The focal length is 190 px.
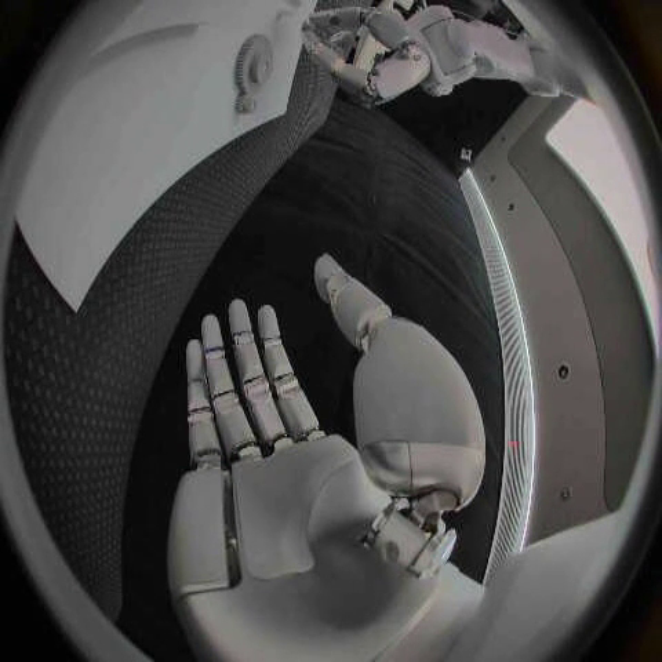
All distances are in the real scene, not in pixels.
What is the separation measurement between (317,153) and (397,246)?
0.307 m

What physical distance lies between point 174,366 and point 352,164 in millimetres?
578

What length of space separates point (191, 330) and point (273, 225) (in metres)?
0.212

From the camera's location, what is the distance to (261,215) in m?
0.322

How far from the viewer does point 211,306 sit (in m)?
0.249

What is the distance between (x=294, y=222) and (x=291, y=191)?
80 millimetres

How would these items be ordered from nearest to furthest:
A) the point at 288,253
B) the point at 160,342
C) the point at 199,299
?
the point at 160,342 → the point at 199,299 → the point at 288,253

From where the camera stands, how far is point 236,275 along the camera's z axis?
0.277 metres

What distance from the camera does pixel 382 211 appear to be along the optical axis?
1.414ft

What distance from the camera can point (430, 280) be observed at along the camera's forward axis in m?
0.422

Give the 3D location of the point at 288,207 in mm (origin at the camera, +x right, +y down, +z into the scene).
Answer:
(-78, -204, 347)

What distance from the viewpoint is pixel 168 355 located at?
206 mm

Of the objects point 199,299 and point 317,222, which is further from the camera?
point 317,222

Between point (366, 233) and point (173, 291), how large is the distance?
375 mm

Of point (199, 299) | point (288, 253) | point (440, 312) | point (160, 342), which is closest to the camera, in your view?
point (160, 342)

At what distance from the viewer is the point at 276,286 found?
11.66 inches

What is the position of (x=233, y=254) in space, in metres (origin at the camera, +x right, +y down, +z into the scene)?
(-0.160, -0.104, 0.284)

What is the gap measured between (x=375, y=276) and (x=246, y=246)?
0.839ft

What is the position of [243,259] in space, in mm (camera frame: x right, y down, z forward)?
(-142, -96, 288)

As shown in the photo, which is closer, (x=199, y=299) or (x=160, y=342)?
(x=160, y=342)

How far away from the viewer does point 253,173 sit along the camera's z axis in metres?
0.263

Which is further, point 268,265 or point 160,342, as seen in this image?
point 268,265

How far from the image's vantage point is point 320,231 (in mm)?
353
